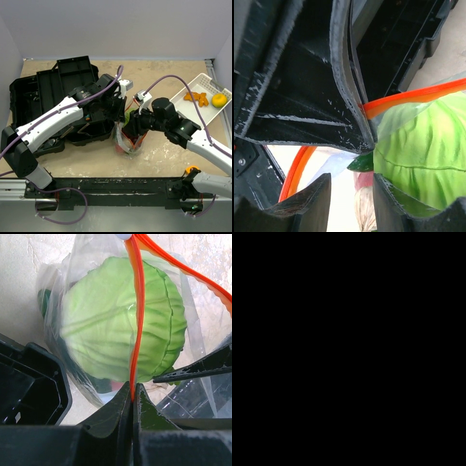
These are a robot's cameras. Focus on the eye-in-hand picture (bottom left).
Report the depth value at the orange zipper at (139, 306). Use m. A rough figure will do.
0.13 m
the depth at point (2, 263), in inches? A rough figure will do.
11 in
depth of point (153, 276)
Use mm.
139 mm
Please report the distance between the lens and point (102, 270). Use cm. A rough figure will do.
15 cm
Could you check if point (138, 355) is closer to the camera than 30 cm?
yep
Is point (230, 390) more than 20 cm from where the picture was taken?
yep
